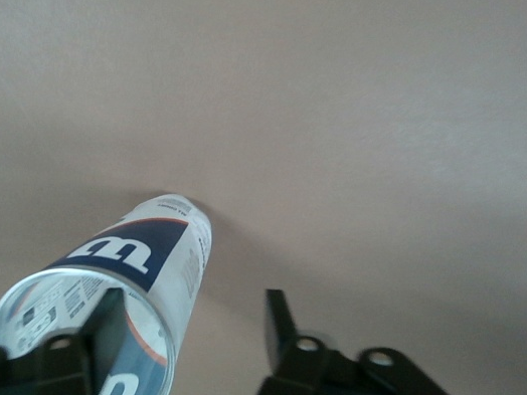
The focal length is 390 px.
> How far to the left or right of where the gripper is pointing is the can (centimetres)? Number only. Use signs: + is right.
-2.0
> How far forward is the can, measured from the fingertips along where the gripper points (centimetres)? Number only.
1.3
